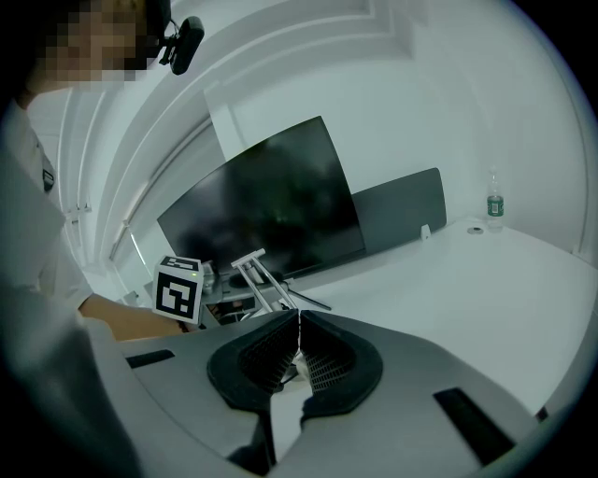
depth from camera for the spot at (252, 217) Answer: 34.8 centimeters
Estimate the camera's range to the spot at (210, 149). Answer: 67.1 centimeters
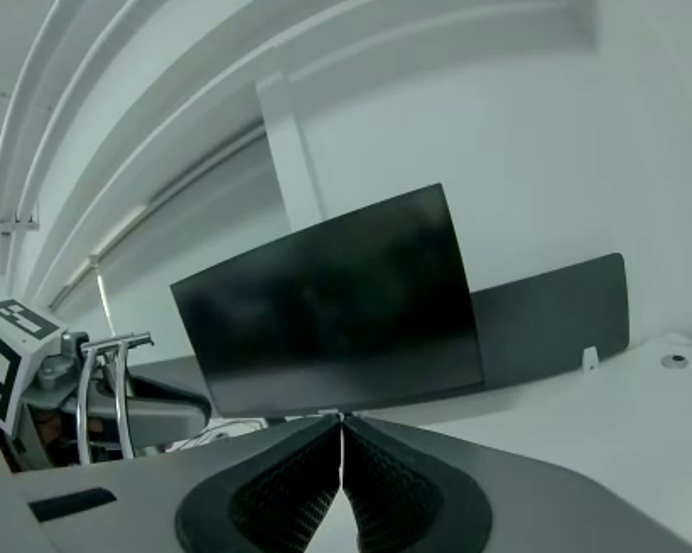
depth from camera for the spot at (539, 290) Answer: 46.5 centimeters
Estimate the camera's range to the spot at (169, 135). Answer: 80.1 centimeters
